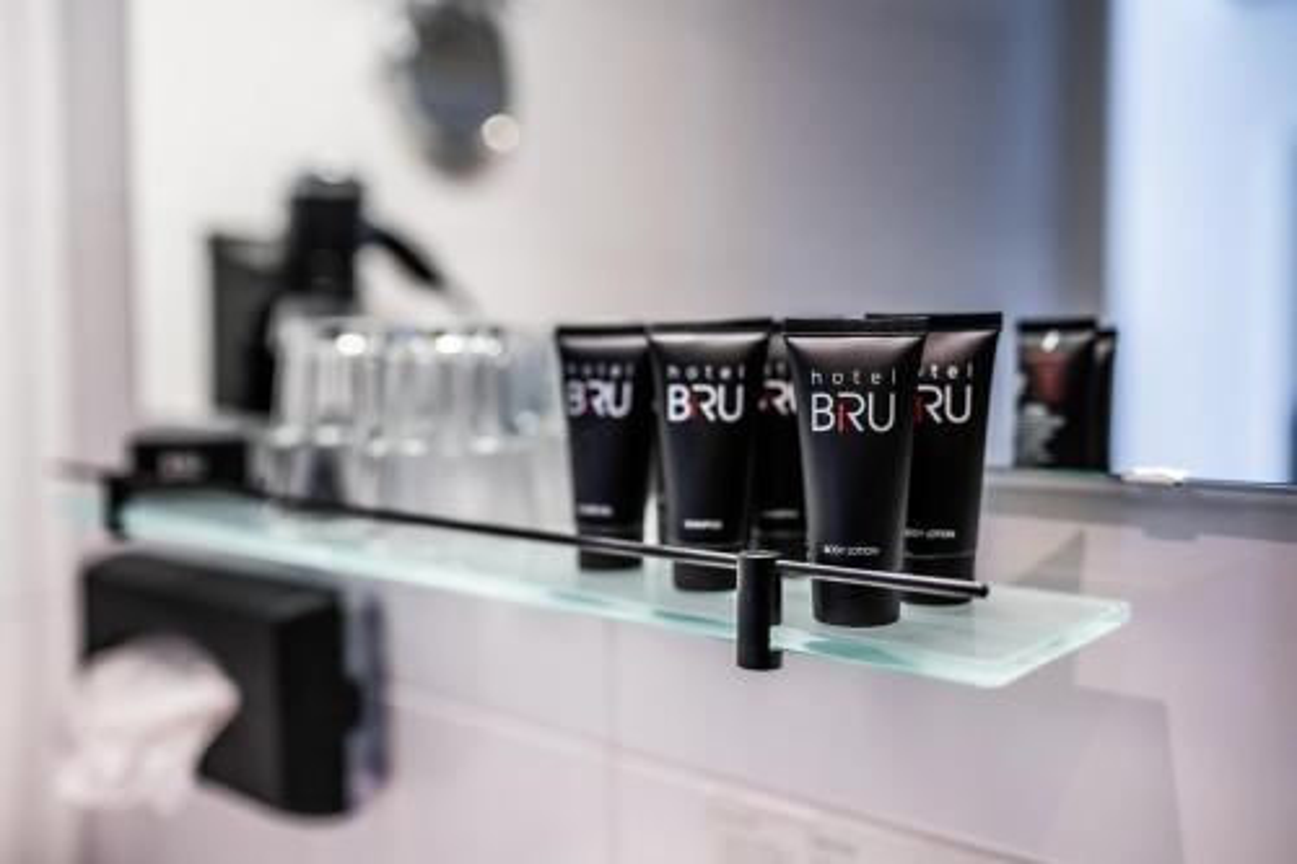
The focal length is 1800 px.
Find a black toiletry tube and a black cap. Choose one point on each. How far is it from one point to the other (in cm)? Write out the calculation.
Black toiletry tube: pixel (857, 452), depth ≈ 65.8 cm
Black cap: pixel (854, 605), depth ≈ 67.2 cm
Gap in the image plane ≈ 5.7 cm
Depth gap = 67.2 − 65.8 = 1.4 cm
Straight-line distance = √(gap in the image plane² + depth gap²) = √(5.7² + 1.4²) = 5.9 cm
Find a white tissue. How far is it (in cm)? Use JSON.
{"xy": [143, 725], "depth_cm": 100.2}
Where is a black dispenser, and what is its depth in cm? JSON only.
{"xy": [265, 665], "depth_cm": 96.9}
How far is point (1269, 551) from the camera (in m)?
0.68
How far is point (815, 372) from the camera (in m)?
0.67
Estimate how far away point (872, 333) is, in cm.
66.2
